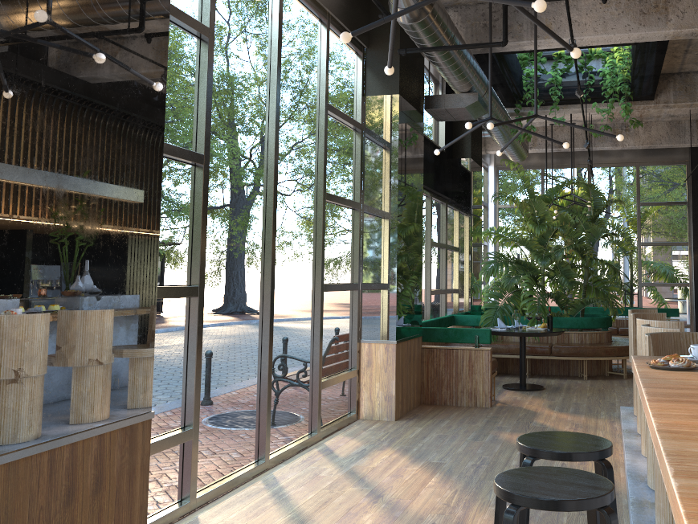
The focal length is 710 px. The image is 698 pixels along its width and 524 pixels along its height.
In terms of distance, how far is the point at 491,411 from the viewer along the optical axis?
7.60 metres

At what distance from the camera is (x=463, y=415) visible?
291 inches

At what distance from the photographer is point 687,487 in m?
1.19

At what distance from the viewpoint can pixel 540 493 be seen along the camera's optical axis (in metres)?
2.36

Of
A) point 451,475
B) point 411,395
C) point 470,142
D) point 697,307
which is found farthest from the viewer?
point 697,307

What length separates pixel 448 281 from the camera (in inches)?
434

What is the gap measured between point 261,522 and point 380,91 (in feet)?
14.7

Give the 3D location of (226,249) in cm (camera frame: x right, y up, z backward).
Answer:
(-82, 9, -492)

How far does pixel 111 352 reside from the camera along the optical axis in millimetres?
3180

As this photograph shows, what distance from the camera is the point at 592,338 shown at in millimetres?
10255

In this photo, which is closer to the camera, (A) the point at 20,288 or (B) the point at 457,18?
(A) the point at 20,288

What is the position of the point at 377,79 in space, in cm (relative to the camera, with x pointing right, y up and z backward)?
(29, 189, -728)

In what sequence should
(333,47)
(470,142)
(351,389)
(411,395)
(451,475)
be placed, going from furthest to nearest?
(470,142)
(411,395)
(351,389)
(333,47)
(451,475)

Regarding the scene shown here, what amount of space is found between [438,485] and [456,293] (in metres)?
6.20

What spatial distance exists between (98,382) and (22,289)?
574 mm

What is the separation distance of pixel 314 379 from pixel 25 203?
3905 millimetres

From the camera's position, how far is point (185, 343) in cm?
449

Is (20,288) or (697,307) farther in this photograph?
(697,307)

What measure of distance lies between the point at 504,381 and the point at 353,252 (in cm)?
369

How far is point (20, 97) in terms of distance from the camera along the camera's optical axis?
8.76 ft

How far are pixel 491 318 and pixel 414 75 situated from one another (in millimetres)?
4220

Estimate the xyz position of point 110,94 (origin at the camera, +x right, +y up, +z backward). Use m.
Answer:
(-1.01, 0.72, -3.12)

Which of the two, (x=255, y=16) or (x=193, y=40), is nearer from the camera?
(x=193, y=40)
